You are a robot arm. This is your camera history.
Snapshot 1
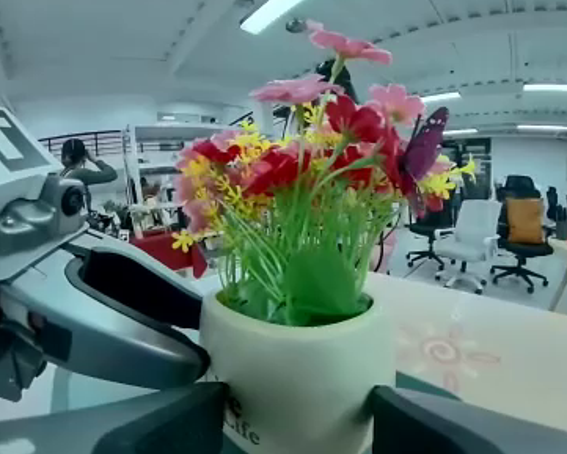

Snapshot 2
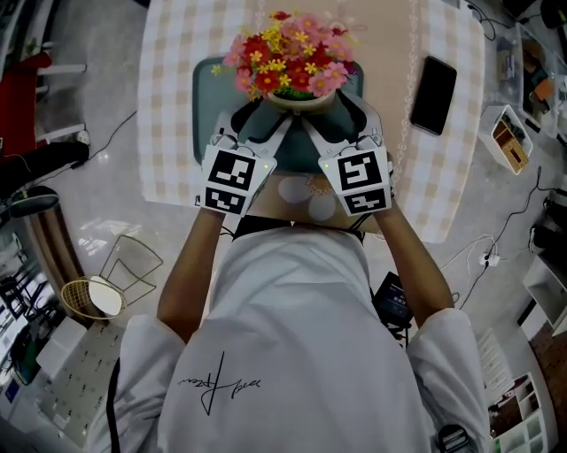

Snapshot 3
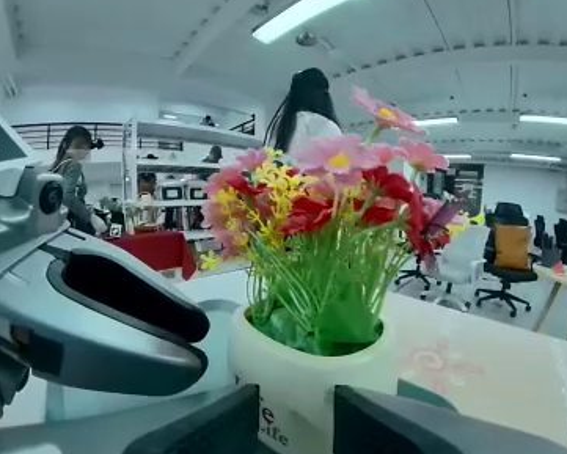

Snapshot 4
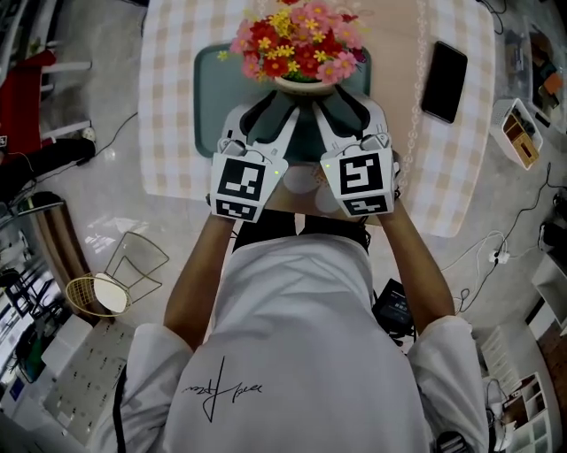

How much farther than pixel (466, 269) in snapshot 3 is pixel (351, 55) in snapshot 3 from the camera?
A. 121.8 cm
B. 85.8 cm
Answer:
B
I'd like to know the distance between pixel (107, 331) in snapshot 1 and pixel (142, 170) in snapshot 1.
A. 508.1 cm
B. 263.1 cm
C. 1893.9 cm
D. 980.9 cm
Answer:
B
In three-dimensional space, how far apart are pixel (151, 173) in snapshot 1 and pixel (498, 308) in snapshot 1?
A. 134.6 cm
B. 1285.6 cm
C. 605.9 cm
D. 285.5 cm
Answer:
D
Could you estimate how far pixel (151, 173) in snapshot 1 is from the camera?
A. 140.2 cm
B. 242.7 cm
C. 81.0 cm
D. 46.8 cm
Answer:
B
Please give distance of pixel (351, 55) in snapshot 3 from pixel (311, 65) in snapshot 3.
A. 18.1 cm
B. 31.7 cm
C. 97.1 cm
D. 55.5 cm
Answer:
D
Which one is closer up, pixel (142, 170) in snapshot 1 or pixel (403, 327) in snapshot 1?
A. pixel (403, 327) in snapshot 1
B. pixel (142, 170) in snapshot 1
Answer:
A
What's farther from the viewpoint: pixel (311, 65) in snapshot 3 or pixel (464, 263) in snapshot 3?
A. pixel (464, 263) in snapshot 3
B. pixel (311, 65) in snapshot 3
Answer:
B
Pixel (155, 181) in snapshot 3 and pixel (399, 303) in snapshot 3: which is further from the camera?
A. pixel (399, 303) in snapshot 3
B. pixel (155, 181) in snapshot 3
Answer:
B
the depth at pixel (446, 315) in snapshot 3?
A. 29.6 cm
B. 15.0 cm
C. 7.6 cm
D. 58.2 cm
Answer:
A
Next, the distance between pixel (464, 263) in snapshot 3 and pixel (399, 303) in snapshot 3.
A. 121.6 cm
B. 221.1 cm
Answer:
B
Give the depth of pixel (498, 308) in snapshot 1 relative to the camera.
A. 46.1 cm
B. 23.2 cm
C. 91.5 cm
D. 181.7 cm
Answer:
B
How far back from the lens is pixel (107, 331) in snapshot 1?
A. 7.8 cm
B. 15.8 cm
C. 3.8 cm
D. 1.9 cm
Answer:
A
